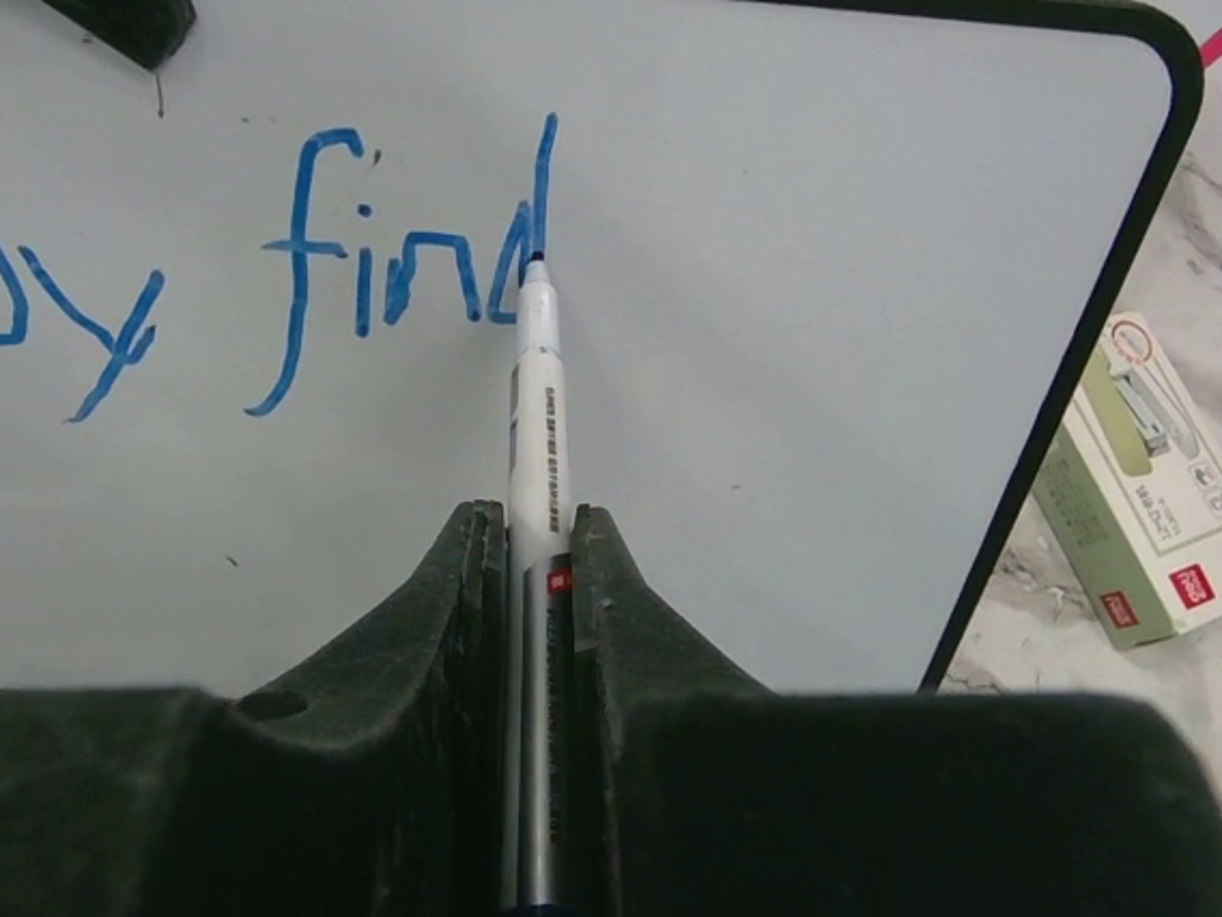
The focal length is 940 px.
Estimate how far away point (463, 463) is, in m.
0.223
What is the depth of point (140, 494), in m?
0.225
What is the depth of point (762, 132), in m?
0.180
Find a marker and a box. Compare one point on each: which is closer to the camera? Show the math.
Marker: at (536, 549), depth ≈ 14.2 cm
Box: at (1164, 539), depth ≈ 31.5 cm
Depths: 14.2 < 31.5
Closer: marker
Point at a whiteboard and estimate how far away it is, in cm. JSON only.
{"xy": [145, 433], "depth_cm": 21.5}
